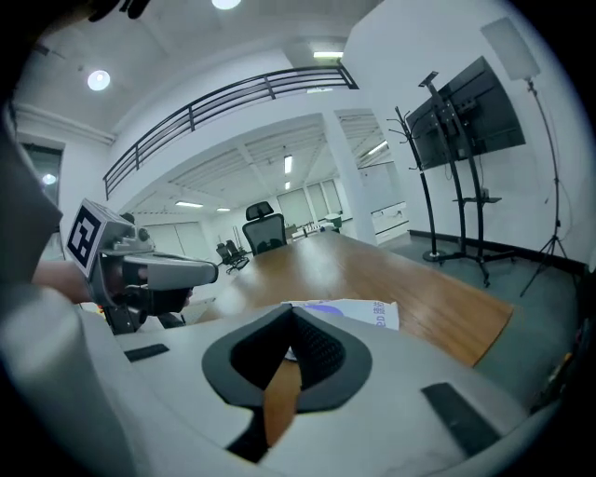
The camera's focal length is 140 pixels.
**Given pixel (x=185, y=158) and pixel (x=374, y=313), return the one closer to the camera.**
pixel (x=374, y=313)

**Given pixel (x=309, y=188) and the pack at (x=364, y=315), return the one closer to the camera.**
pack at (x=364, y=315)

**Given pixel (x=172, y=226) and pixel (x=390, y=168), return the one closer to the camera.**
pixel (x=390, y=168)

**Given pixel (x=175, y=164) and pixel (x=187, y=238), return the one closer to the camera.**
pixel (x=175, y=164)

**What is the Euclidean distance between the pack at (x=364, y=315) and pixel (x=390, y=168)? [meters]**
3.2

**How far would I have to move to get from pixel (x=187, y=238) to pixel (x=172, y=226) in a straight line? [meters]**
0.8

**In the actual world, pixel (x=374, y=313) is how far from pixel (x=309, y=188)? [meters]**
6.0

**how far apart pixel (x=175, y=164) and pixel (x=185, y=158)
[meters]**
0.2

